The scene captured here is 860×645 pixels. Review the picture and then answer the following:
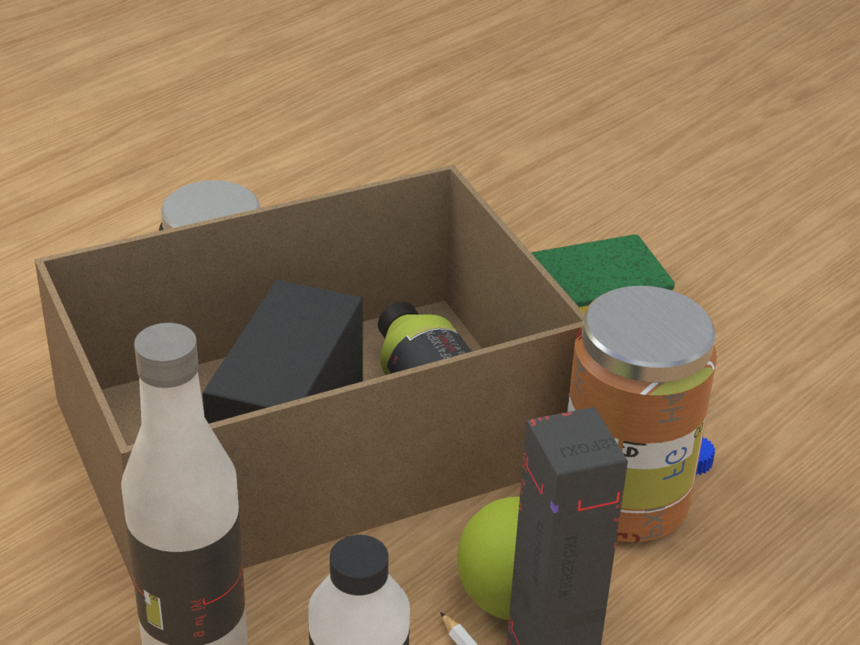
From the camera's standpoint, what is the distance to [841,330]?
1152 millimetres

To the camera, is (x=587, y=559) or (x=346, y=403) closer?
(x=587, y=559)

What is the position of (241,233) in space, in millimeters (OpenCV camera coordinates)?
(-128, -60, 1045)

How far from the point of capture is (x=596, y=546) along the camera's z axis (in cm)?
79.4

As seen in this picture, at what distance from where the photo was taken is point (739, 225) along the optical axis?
1259 mm

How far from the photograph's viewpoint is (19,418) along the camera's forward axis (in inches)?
41.27

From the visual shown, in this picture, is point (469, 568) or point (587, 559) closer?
point (587, 559)

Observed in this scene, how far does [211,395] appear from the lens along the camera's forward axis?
940 millimetres

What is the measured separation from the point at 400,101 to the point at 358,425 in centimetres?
55.4

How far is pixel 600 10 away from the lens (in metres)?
1.560

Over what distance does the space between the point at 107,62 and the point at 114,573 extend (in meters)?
0.653

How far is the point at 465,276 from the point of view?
111.4cm

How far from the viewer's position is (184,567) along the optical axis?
0.807 meters

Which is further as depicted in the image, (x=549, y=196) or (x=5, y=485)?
(x=549, y=196)

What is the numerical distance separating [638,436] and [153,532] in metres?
0.294

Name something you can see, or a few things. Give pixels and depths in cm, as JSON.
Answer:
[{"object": "jar", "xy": [648, 396], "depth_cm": 89.1}]

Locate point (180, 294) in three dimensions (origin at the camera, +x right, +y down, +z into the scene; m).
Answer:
(-0.171, -0.019, 1.052)

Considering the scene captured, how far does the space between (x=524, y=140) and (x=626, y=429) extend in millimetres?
501
